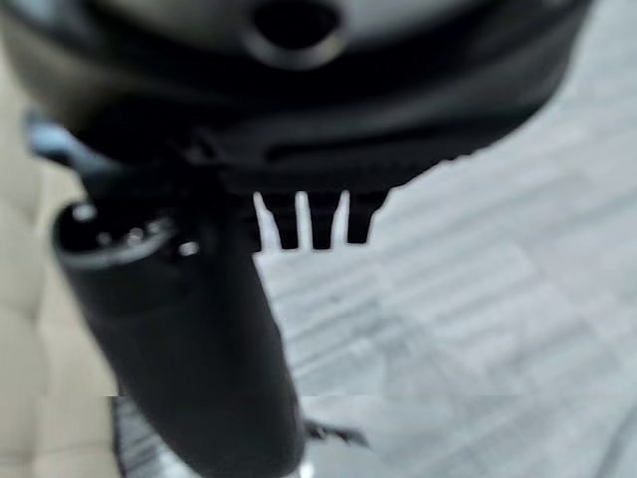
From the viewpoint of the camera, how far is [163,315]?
7.1 centimetres

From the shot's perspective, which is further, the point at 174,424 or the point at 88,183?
the point at 174,424

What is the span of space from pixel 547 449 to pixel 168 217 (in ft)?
2.324

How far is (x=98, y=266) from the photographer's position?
0.212ft

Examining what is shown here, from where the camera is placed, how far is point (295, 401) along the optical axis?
0.376 ft

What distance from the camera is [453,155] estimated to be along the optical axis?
67 mm

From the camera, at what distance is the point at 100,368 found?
56.9 cm

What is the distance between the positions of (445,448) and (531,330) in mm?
284

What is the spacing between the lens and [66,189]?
0.730 metres

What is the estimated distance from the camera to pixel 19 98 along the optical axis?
711 millimetres

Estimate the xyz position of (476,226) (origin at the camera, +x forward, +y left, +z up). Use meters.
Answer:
(0.700, -0.372, 0.052)

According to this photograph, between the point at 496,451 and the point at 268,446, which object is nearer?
the point at 268,446

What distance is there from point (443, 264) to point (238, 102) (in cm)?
69.2

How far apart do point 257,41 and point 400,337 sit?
63.7cm

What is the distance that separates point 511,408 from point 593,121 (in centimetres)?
76.9

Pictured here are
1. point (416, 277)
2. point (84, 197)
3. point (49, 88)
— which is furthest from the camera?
point (416, 277)

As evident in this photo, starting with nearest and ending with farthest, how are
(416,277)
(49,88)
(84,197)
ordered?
(49,88) < (84,197) < (416,277)

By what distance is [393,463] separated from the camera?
52.6cm

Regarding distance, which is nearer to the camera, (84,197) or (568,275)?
(84,197)

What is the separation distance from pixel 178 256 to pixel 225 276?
0.041ft

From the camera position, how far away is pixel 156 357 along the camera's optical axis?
75mm

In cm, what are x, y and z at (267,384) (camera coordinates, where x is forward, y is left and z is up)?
(9.4, 1.6, -4.3)

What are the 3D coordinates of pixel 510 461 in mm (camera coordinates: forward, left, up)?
(508, -330, -364)
